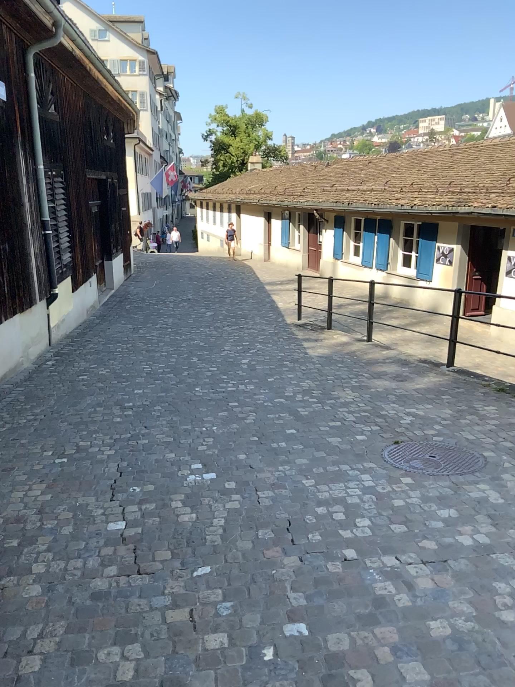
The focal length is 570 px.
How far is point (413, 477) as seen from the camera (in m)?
3.81

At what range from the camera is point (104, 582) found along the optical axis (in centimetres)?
272

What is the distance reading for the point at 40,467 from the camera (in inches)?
165

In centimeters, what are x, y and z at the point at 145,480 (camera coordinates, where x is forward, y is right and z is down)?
(389, -77, 94)

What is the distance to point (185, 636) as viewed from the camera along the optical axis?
2.33m

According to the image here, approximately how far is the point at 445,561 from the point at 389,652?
74 cm

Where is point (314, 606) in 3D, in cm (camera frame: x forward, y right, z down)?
(248, 24, 115)

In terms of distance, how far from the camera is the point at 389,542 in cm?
300

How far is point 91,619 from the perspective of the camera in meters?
2.45

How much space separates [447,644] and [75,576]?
67.3 inches

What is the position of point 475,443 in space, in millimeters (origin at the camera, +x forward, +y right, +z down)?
(4395, 1659, 777)

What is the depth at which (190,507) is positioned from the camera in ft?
11.4

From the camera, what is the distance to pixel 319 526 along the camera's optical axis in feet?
10.5

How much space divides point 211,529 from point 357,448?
5.17 feet

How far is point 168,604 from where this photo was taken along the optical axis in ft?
8.35
